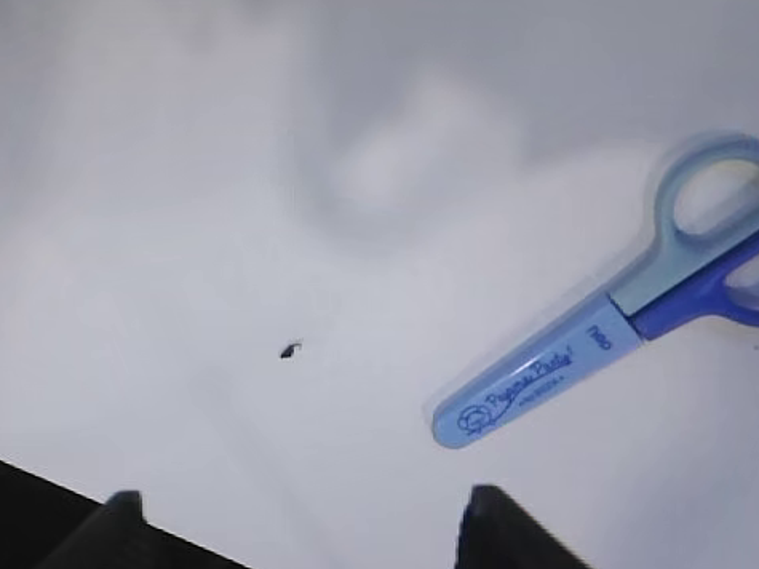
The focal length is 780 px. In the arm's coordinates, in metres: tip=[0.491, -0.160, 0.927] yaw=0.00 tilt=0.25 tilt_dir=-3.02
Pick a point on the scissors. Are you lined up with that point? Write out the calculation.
Scissors: pixel (675, 288)
Where the gripper would land: (397, 243)
Error right in the image ≈ 0.077 m
Error up in the image ≈ -0.004 m
Image right, in the arm's axes = (cos(yaw), sin(yaw)) = (cos(0.00), sin(0.00)) = (1.000, 0.000)
Image up, in the arm's axes = (-sin(yaw), cos(yaw)) = (0.000, 1.000)
Move = error right × image right + error up × image up = 0.077 × (1.000, 0.000) + (-0.004) × (0.000, 1.000) = (0.077, -0.004) m
Target = tip + move = (0.491, -0.160) + (0.077, -0.004) = (0.568, -0.164) m
Length of the move = √(0.077² + (-0.004)²) = 0.077 m
Lined up (within 0.02 m)? 0.077 ≥ 0.02, so no
